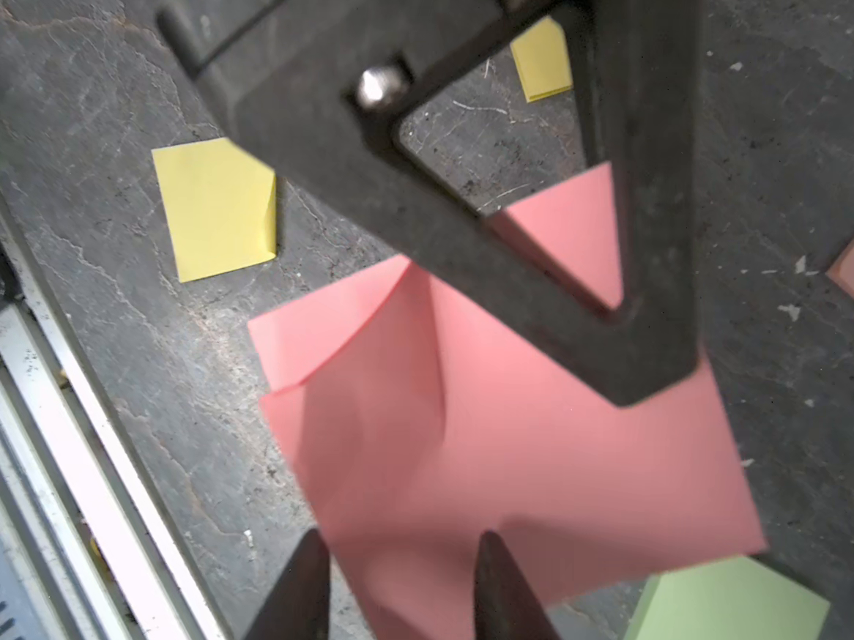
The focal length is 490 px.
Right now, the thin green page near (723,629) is 10.0in from the gripper tips.
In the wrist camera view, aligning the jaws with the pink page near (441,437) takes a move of 0.2in right and 0.8in up.
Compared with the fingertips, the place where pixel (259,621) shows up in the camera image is lower.
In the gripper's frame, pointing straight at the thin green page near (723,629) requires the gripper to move down.
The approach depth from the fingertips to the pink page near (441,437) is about 0.3in.
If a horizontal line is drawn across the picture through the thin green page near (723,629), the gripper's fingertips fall above it.
